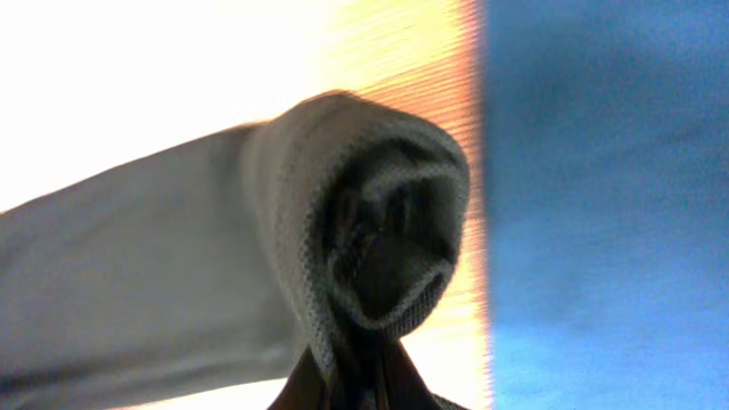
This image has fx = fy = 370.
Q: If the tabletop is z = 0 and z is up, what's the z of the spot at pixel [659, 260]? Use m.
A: 0.000 meters.
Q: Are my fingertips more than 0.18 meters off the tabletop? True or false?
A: False.
